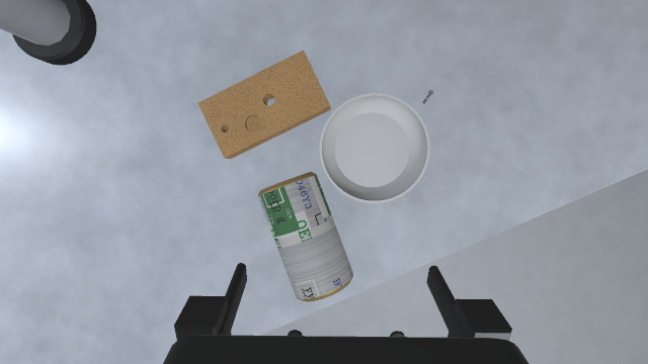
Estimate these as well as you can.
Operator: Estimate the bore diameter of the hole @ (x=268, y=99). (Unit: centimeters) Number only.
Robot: 1.3
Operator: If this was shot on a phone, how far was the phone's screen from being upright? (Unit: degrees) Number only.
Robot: 87
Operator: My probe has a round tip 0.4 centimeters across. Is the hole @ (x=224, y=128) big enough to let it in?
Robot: yes
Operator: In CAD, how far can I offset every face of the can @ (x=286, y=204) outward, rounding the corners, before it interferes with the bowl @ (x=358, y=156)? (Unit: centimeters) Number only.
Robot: 0.9
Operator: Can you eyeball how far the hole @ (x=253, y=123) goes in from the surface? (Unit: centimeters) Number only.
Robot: 0.6
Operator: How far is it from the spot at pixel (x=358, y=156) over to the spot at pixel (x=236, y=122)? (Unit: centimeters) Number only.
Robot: 14.1
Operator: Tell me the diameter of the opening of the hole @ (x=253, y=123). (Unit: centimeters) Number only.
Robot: 1.9
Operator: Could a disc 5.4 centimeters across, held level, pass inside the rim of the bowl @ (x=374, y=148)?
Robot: yes
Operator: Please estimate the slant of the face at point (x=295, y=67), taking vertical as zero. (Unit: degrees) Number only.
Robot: 90
